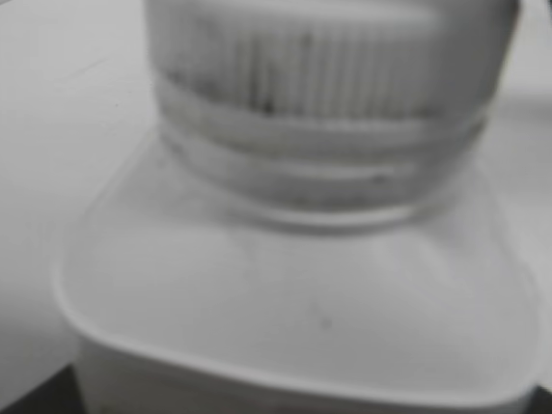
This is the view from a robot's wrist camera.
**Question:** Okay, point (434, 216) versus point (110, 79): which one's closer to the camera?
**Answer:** point (434, 216)

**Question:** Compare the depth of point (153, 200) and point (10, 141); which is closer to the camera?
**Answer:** point (153, 200)

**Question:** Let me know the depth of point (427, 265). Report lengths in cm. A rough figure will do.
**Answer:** 19

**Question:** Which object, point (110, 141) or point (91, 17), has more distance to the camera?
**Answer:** point (91, 17)

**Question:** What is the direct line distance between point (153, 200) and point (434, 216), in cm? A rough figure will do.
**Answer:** 13

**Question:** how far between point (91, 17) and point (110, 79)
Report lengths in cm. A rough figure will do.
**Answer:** 14

